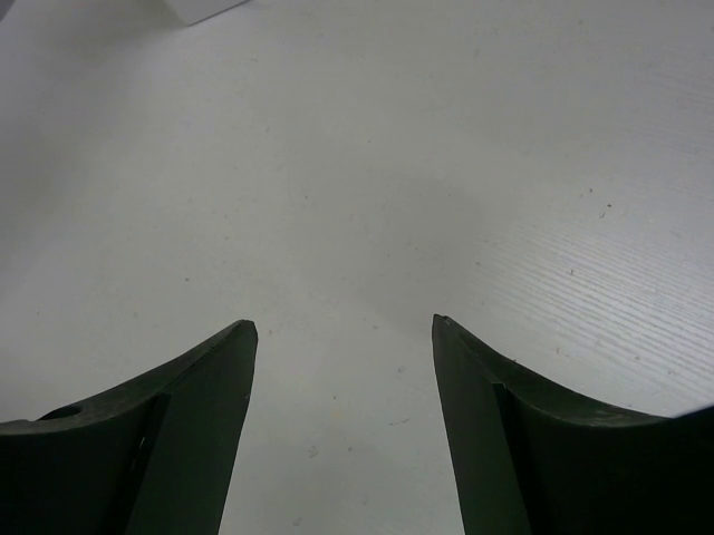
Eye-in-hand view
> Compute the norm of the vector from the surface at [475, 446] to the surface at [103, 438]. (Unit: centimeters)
They're about 7.3 cm apart.
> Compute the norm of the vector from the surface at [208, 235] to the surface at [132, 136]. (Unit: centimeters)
They're about 15.2 cm apart.
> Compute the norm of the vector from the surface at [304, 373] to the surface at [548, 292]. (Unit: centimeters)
They're about 17.7 cm apart.
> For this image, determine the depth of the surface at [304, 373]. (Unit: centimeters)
I'd say 31.9 cm.
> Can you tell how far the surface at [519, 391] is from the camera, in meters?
Estimated at 0.084 m.
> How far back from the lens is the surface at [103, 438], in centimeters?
About 6.2 cm.
